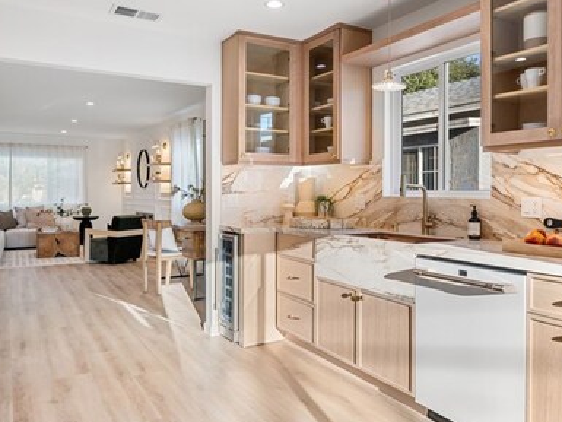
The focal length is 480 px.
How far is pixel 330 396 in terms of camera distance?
2.92m

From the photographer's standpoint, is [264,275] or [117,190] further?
[117,190]

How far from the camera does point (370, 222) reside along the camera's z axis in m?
3.81

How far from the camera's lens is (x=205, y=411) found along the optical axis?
271cm

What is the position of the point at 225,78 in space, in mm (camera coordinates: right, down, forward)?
(-474, -1137, 4092)

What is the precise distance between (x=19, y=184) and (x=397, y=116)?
9.70 m

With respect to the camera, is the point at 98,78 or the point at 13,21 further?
the point at 98,78

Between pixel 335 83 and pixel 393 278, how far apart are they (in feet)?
5.63

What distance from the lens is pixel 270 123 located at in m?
4.13

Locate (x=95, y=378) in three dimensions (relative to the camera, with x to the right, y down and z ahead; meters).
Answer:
(-1.21, 1.10, 3.16)

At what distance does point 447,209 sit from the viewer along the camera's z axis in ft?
10.4

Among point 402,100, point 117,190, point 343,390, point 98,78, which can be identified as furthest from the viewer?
point 117,190

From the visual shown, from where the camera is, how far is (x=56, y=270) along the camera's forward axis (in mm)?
7298

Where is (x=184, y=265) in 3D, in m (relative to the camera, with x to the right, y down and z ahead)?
(-1.50, 0.84, 7.48)

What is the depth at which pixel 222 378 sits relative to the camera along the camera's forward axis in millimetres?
3178

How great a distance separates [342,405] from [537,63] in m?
2.11

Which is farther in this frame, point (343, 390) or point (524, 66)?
point (343, 390)

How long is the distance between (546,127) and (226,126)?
2.53m

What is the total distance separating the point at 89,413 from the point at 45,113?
661cm

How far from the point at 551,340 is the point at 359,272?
123 centimetres

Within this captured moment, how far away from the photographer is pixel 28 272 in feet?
23.5

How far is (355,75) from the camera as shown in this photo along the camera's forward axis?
3.75m

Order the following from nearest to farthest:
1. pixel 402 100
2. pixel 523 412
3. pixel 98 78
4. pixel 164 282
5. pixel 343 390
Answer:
pixel 523 412 < pixel 343 390 < pixel 402 100 < pixel 98 78 < pixel 164 282
